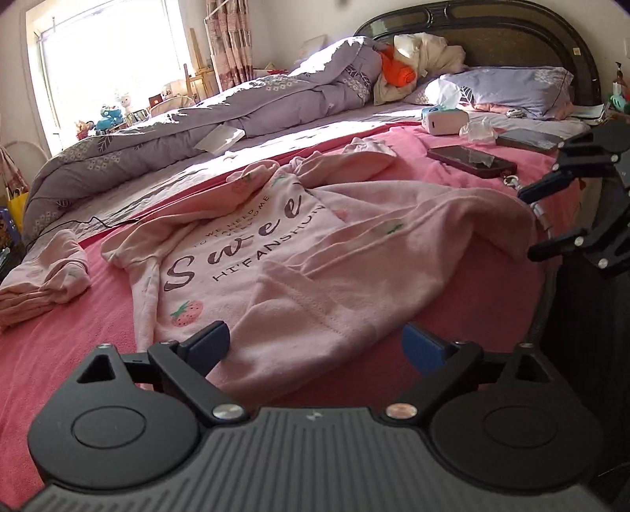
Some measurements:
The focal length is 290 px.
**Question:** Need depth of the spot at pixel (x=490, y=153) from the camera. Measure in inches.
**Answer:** It's about 16.2 in away.

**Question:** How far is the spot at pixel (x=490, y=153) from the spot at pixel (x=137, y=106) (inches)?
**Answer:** Just about 127.1 in.

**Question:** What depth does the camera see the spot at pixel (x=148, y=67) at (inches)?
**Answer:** Depth: 87.0 in.

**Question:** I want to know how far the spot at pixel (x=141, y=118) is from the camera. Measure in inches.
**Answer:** 93.3 in.

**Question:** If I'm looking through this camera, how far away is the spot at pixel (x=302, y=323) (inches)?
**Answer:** I'd say 6.6 in.

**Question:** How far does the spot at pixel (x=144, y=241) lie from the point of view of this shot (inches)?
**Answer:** Maybe 12.3 in.

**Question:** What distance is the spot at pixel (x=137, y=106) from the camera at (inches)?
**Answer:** I'd say 93.0 in.

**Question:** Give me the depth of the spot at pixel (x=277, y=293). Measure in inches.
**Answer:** Somewhere near 7.4 in.

